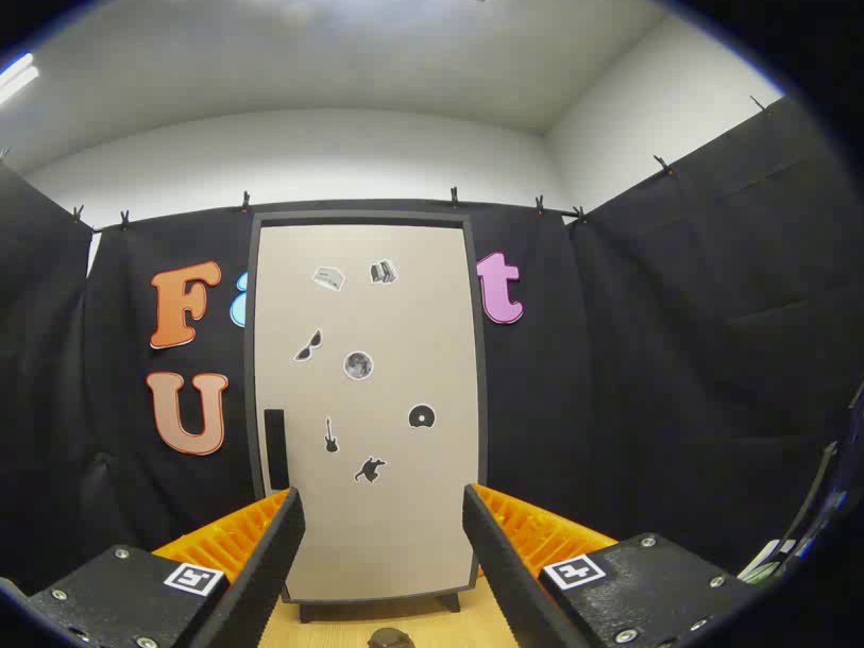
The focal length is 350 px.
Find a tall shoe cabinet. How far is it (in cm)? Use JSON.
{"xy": [369, 408], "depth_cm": 51.2}
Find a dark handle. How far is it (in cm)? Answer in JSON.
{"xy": [275, 447], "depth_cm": 46.8}
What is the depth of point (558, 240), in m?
1.13
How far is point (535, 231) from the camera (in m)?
1.13
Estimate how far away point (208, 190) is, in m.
1.35
